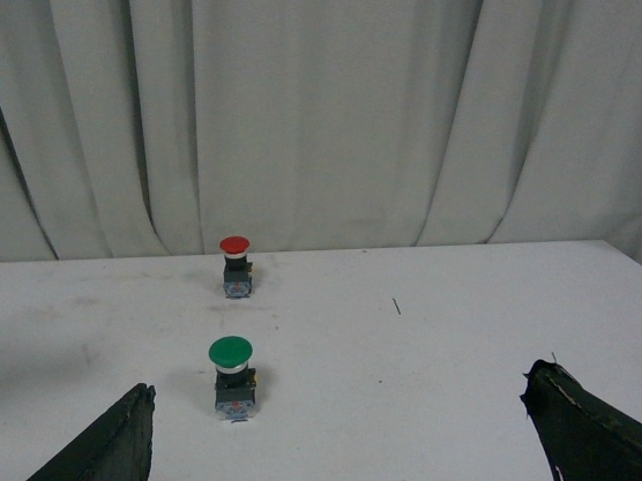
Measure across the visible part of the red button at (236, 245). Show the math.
Real size ≈ 3.9 cm
Endpoints: (219, 245), (249, 245)
Apparent size = 249 - 219 = 30 px
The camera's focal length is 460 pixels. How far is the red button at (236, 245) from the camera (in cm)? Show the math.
Depth = focal length · real size / apparent size = 460 · 3.9 / 30 = 59.8 cm
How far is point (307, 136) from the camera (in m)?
0.61
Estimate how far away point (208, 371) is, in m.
0.49
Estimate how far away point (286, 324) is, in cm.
56.4
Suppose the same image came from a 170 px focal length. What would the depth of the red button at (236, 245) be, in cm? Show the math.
Depth = focal length · real size / apparent size = 170 · 3.9 / 30 = 22.1 cm
